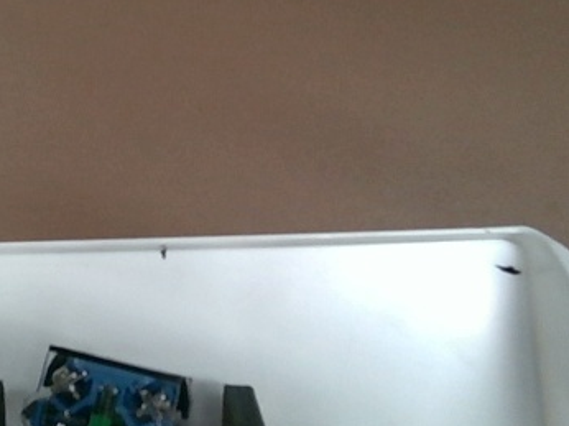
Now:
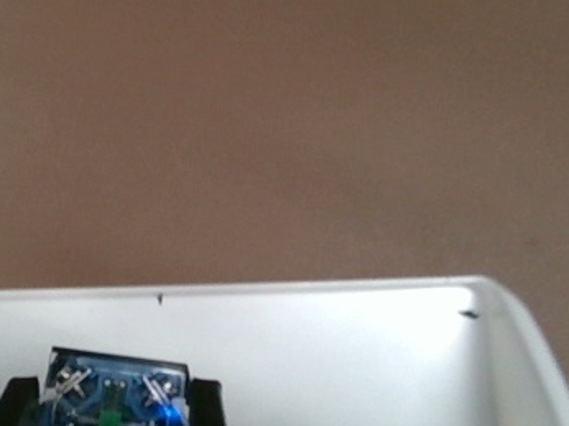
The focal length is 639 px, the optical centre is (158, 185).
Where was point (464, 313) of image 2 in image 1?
[503, 268]
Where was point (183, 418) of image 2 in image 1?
moved
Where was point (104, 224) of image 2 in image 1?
[100, 187]
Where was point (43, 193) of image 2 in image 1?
[36, 154]
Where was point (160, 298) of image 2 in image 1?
[163, 252]
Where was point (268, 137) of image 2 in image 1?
[274, 96]
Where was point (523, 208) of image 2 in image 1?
[543, 170]
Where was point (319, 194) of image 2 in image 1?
[328, 156]
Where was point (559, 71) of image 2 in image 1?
out of view
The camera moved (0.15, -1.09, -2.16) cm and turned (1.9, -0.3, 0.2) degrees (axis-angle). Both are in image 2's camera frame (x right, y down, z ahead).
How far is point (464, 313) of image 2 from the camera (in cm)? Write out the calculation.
Same point in image 1: (503, 268)
Lens distortion: small
Without the rotation = (503, 268) rotated by (-1.9, 0.3, -0.2) degrees = (509, 289)
Parallax in x = 509 - 464 = 45 px
Pixels from centre = 509 - 158 = 351 px
Depth = (focal length * move right - pixels from centre * move ahead) / parallax = (639 * 0.15 - 351 * (-2.16)) / 45 = (95.85 - (-758.16)) / 45 = 854.01 / 45 = 19.0 cm
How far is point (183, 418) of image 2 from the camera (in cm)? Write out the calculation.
Same point in image 1: it moved, so can't triangulate
Depth by eye: about 14.6 cm
